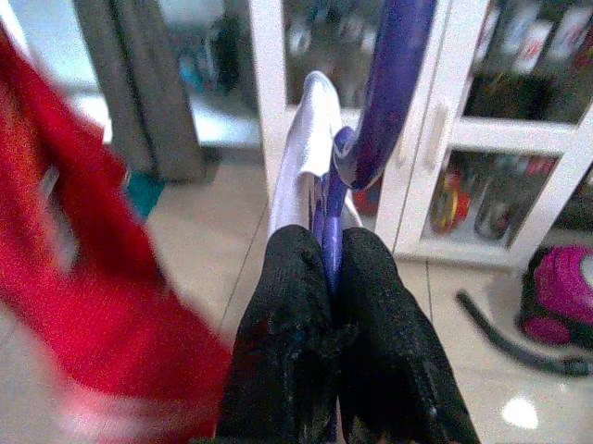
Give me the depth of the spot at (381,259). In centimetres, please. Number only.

7.7

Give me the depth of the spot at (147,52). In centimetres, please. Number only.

100.7

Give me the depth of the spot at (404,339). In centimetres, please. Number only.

5.9

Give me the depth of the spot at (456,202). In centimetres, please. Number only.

94.4

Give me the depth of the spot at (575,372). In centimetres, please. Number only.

83.7

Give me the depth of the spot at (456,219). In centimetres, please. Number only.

98.0

